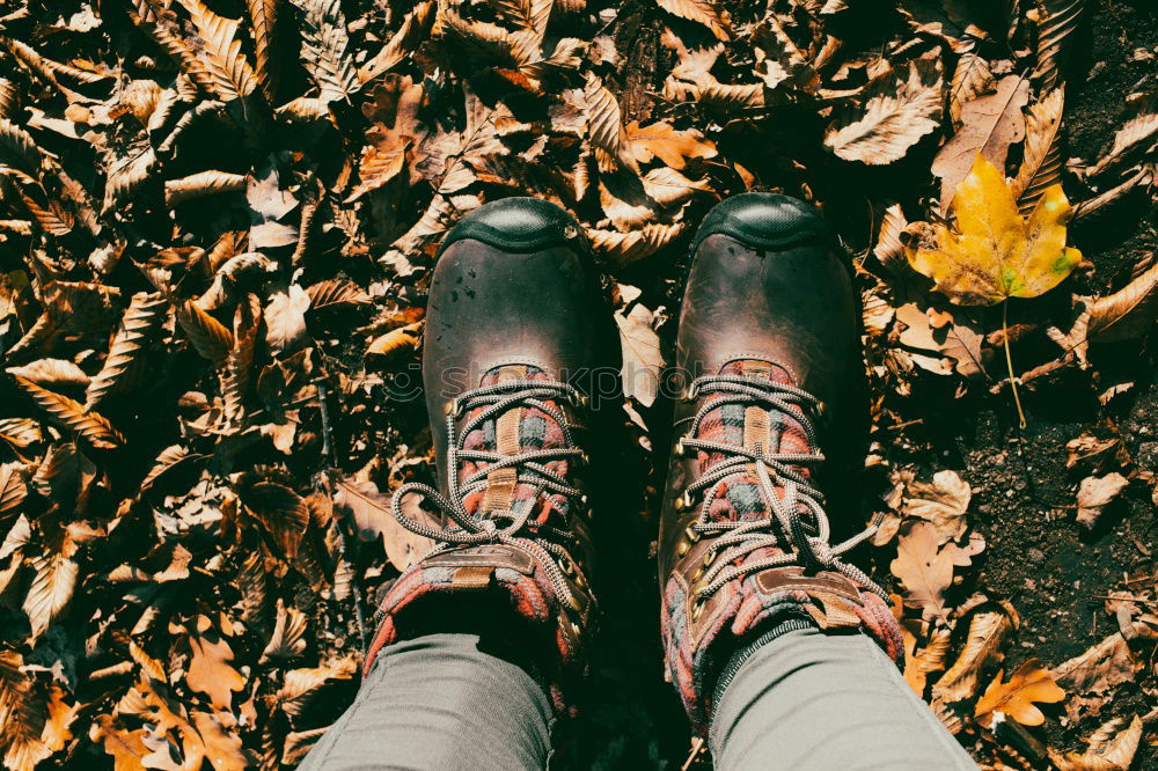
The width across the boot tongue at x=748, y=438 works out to 7 cm.
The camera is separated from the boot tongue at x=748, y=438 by 46 cm.
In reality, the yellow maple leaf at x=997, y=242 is 9 cm wide.
